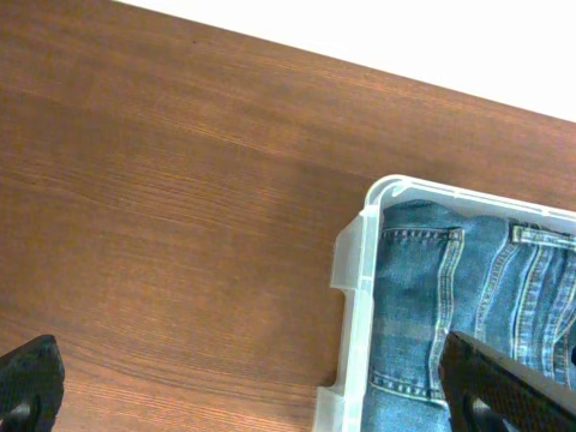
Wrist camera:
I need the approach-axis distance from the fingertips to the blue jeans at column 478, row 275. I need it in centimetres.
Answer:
Estimated 20.1 centimetres.
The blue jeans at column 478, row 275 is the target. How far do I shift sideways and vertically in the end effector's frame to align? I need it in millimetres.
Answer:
The gripper should go 189 millimetres right and 115 millimetres down.
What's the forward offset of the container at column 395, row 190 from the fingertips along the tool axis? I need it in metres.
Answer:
Roughly 0.232 metres ahead of the tips.
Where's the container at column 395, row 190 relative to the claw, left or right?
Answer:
Hmm, right.
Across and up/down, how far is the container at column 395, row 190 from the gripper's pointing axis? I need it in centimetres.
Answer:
The in-plane displacement from the gripper axis to the container at column 395, row 190 amounts to 11.8 centimetres right and 5.1 centimetres down.
